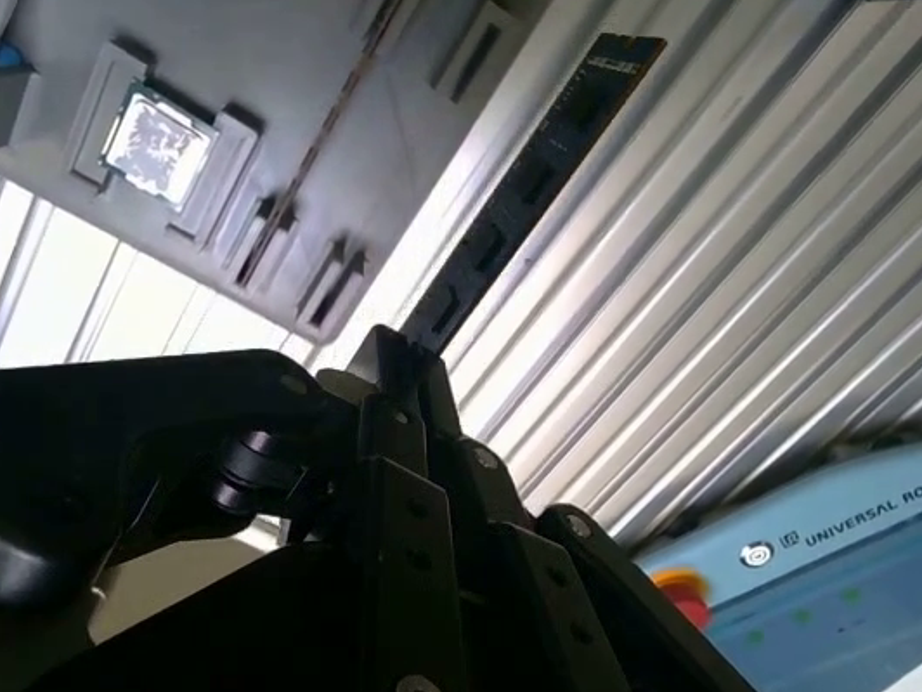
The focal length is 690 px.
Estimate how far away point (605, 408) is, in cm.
35.1
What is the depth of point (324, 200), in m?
0.29
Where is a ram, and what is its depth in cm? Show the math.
Pixel: (532, 179)
Endpoints: (422, 345), (634, 36)
Size in pixels = √((634 − 422)² + (345 − 36)²) = 375 px
Physical size ≈ 7.2 cm
Depth = focal length × physical size ÷ size in pixels = 690 × 7.2 ÷ 375 = 13.2 cm
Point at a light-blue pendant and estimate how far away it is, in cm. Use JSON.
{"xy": [827, 573], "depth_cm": 36.2}
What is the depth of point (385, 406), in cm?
11.7
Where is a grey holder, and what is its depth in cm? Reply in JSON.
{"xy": [227, 160], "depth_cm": 27.6}
